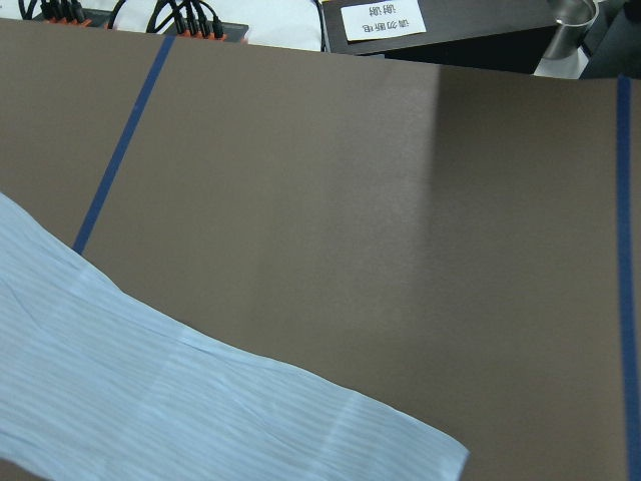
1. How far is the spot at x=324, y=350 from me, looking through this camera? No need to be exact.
32 cm
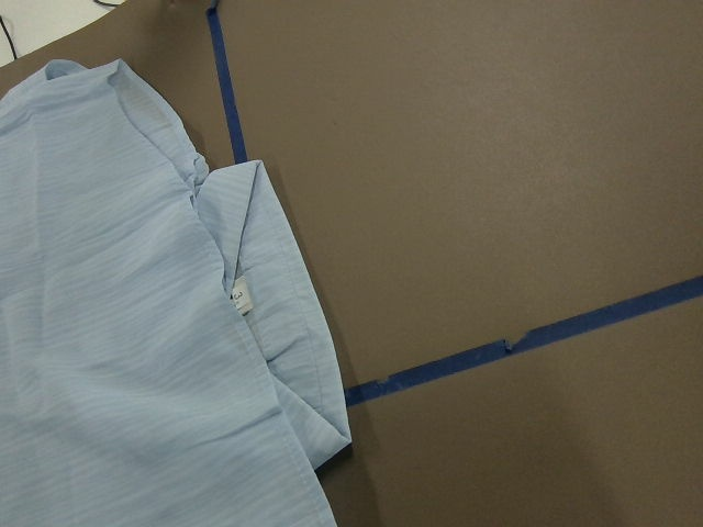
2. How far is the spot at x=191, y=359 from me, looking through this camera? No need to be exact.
32 cm
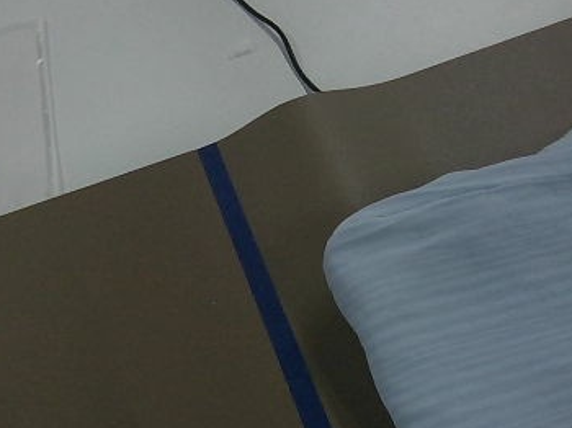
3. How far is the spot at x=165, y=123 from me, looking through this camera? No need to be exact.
52 cm
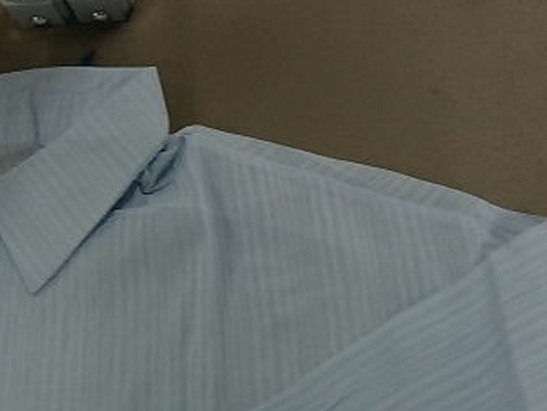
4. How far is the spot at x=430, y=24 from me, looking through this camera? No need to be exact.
40 cm
